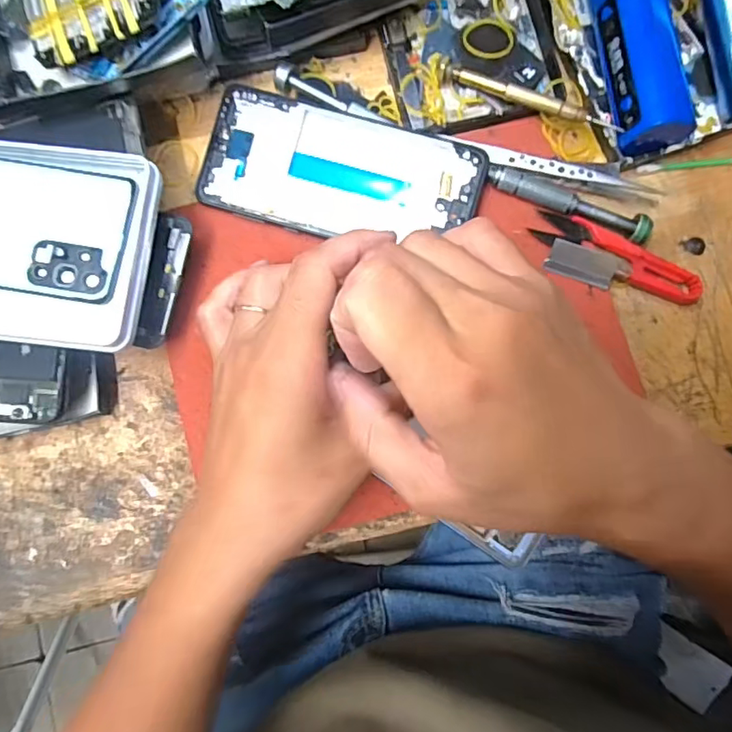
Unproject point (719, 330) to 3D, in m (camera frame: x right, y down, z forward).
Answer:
(0.205, -0.021, 0.315)

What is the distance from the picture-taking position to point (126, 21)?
258mm

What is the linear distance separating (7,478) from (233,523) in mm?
162

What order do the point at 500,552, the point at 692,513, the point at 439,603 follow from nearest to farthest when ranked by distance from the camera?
the point at 692,513 → the point at 500,552 → the point at 439,603

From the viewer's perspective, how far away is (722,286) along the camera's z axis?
1.045 feet

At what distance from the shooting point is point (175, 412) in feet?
1.010

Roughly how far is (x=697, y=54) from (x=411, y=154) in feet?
0.627

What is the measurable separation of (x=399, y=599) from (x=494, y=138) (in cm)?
35.0

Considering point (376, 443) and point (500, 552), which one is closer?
point (376, 443)

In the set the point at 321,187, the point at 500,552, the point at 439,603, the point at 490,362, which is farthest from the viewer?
the point at 439,603

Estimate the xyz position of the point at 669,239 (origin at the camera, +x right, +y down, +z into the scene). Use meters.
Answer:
(0.181, -0.075, 0.323)

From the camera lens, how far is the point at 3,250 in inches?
10.92

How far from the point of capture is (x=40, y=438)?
304mm

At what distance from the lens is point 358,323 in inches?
6.91

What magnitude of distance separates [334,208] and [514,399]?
182mm

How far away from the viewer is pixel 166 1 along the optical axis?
0.270m

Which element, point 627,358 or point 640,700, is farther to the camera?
point 640,700

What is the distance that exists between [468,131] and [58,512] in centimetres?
32.2

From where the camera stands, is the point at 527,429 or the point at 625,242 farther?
the point at 625,242

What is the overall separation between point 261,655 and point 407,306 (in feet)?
1.258

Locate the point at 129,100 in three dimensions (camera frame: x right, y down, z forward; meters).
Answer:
(-0.128, -0.143, 0.292)

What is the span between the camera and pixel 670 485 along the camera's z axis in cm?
19.7

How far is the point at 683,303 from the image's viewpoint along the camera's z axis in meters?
0.316
